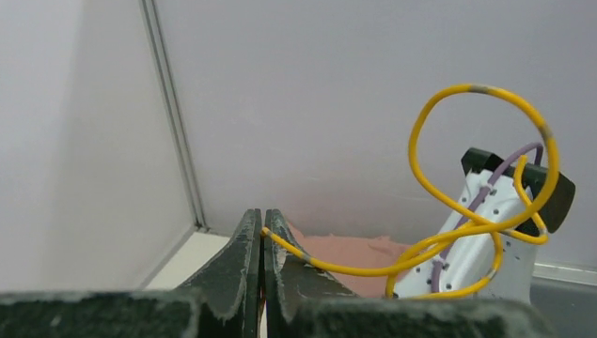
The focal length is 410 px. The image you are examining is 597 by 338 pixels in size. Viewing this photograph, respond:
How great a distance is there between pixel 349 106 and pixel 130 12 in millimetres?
535

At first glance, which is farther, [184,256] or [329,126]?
[184,256]

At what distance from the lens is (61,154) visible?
74.7 centimetres

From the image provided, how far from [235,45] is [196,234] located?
0.547m

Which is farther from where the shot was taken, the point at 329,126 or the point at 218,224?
the point at 218,224

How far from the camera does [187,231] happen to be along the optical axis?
3.832ft

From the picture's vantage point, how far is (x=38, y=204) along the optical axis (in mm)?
706

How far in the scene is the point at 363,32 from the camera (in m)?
0.815

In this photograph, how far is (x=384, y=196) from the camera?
983mm

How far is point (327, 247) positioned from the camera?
0.960 meters

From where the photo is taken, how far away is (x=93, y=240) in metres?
0.839

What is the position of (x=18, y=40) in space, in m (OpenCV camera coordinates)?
(-0.474, -0.217, 0.645)

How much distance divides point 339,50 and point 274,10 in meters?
0.160

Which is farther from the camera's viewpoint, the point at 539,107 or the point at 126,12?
the point at 126,12

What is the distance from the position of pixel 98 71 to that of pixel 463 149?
0.779 metres

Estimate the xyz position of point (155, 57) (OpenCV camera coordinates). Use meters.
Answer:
(-0.354, -0.276, 0.975)

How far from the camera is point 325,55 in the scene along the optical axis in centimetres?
86.1
